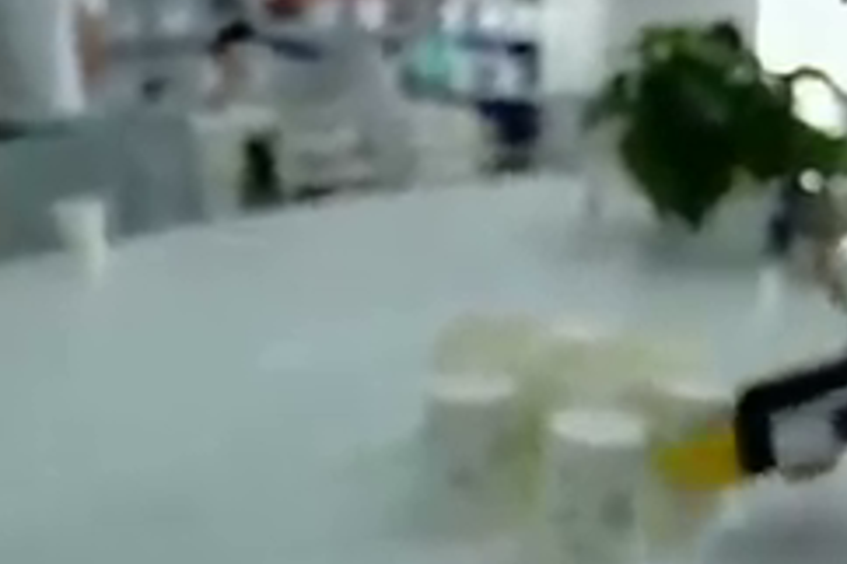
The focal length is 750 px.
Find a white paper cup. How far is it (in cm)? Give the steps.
Location: (589, 446)
Edge pixels: (540, 499), (642, 499)
Size in pixels = 642 − 540 = 102 px
Actual size ≈ 5.1 cm
Distance from the camera = focal length × actual size / size in pixels = 750 × 5.1 / 102 = 37.5 cm
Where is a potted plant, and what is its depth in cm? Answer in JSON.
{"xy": [715, 145], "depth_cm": 81.6}
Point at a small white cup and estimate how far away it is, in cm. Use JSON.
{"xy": [78, 218], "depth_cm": 93.0}
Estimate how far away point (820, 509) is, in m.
0.415
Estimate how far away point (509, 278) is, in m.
0.861
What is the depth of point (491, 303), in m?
0.779
